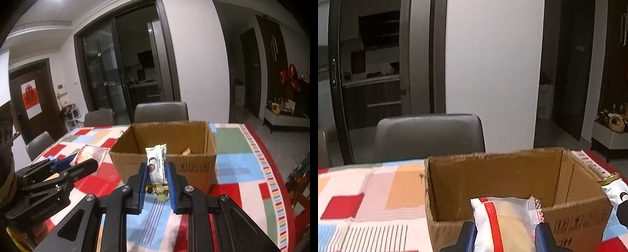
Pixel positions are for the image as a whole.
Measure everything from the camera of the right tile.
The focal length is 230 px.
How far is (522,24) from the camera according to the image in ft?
4.293

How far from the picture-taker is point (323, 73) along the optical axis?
275.1 cm

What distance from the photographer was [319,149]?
675 mm

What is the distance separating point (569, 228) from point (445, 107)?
1.248 meters

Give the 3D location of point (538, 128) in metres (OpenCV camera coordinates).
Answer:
(0.953, 0.016, 3.239)

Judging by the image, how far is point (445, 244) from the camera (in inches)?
8.13

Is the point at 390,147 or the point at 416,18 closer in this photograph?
the point at 390,147

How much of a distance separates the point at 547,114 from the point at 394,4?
3.007 m

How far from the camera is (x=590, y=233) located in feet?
0.804

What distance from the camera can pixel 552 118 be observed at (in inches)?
142.47

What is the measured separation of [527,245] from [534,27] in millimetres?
1448

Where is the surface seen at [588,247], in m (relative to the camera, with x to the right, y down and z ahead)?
(0.160, 0.166, 0.257)

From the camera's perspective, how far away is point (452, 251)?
0.292ft

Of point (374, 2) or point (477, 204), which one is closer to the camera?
point (477, 204)

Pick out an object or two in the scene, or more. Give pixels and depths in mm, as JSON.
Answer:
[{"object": "open cardboard box", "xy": [583, 220], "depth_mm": 231}]

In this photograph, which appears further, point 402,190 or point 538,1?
point 538,1

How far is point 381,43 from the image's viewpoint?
330.1 centimetres

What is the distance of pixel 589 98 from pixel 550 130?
80.1cm
